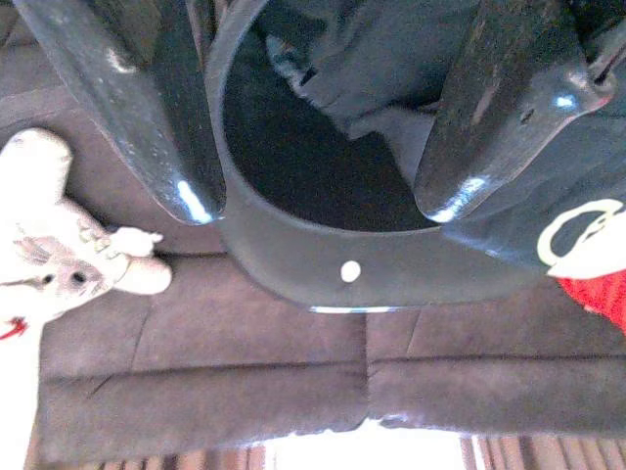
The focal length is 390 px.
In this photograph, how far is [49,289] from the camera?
52.2cm

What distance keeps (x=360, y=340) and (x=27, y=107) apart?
0.643 meters

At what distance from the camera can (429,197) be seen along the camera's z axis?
0.310 feet

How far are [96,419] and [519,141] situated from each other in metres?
0.858

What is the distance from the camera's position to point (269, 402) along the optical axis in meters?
0.755

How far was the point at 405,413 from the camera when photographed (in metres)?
0.783

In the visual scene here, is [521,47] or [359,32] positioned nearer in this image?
[521,47]

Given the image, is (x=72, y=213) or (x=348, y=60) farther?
(x=72, y=213)

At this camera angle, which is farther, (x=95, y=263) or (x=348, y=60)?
(x=95, y=263)

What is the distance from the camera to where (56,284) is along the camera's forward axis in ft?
1.736

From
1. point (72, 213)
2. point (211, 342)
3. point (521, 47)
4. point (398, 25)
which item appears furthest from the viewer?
point (211, 342)

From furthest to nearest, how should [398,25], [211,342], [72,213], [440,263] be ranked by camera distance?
1. [211,342]
2. [72,213]
3. [440,263]
4. [398,25]

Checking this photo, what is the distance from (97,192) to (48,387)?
0.433 metres

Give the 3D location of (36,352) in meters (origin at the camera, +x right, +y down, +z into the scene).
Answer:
(-0.510, 0.206, 0.710)

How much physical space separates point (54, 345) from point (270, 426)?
0.430 metres

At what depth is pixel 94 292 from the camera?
0.626m

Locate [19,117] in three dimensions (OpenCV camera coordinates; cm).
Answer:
(-33.3, -13.9, 43.6)

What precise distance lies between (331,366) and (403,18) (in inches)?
26.92

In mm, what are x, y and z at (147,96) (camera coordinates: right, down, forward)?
(-25, -21, 57)

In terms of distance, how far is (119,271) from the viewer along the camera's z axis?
630 mm

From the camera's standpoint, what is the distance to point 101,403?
2.354ft

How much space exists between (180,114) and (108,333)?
0.759 metres

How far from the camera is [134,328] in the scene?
0.712m
